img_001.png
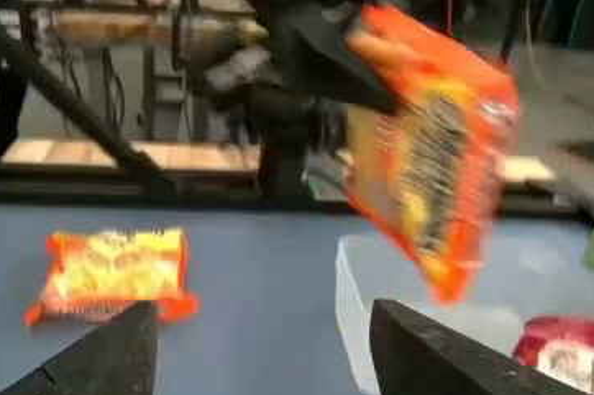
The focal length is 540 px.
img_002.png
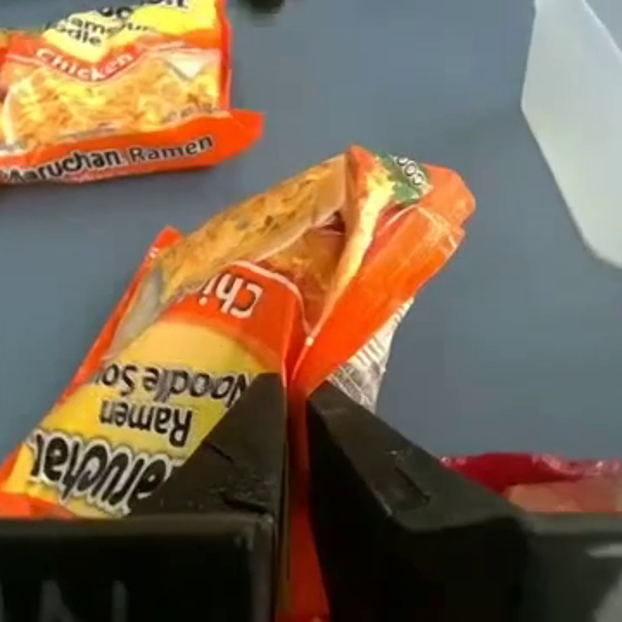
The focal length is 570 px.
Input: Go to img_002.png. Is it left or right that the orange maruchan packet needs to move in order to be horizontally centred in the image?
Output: Right
